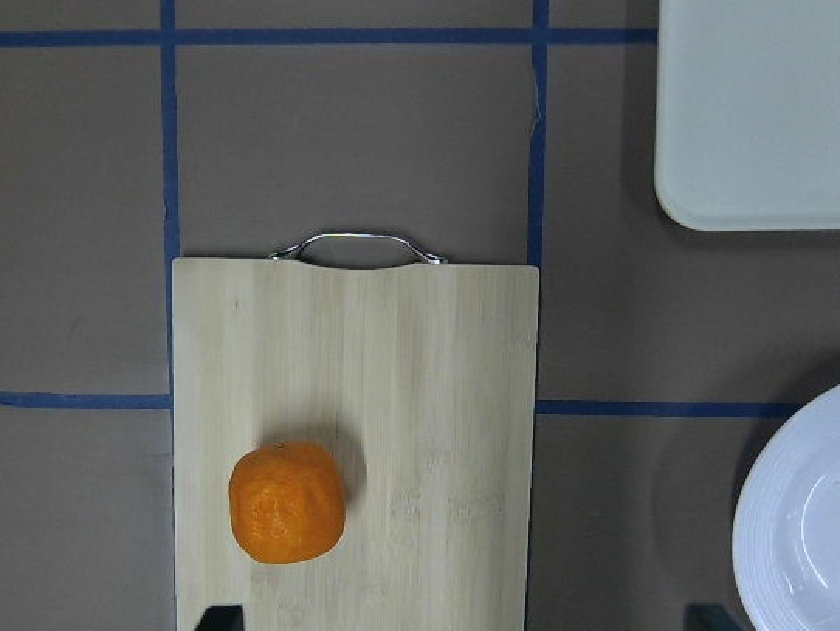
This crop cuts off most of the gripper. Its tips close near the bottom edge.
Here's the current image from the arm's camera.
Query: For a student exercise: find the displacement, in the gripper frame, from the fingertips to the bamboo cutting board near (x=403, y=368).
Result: 1.4 centimeters left; 2.1 centimeters up; 32.1 centimeters forward.
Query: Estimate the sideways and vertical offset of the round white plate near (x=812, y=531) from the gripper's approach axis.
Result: 25.6 centimeters right; 8.6 centimeters down.
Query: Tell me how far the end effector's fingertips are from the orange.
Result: 27.3 centimeters.
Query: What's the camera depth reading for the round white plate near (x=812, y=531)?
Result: 47.4 centimeters.
